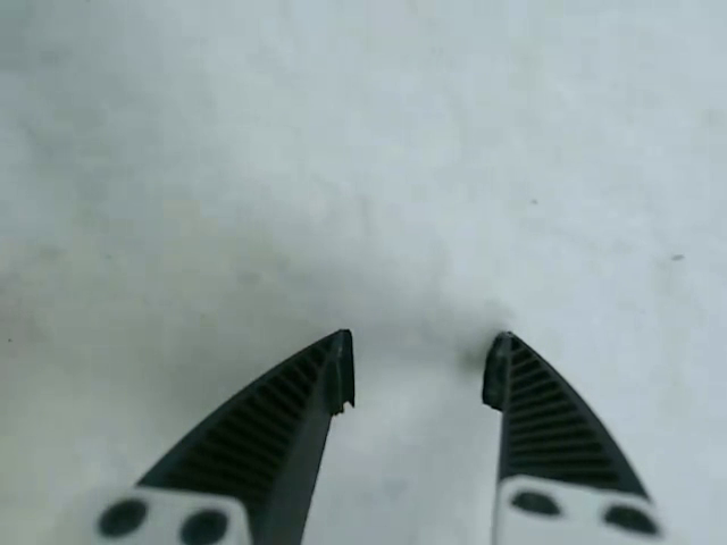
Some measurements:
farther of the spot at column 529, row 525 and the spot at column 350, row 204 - The spot at column 350, row 204.
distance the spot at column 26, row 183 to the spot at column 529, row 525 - 12 cm.
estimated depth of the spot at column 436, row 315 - 12 cm.
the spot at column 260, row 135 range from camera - 11 cm.
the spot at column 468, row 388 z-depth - 12 cm.
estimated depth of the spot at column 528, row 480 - 8 cm.
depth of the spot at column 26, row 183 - 11 cm.
